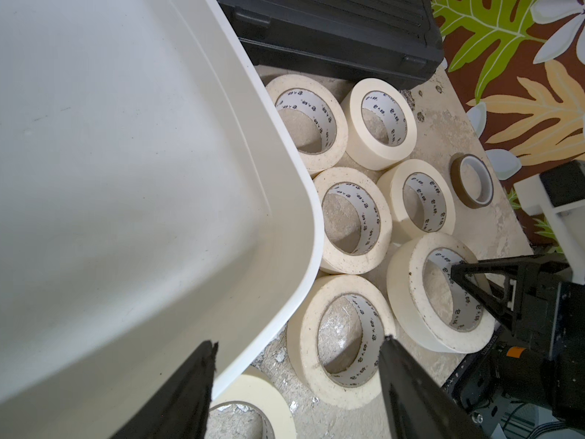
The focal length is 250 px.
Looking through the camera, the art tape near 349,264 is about 26 cm away.
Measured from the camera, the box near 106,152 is 23 cm away.
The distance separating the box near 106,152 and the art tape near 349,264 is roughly 26 cm.
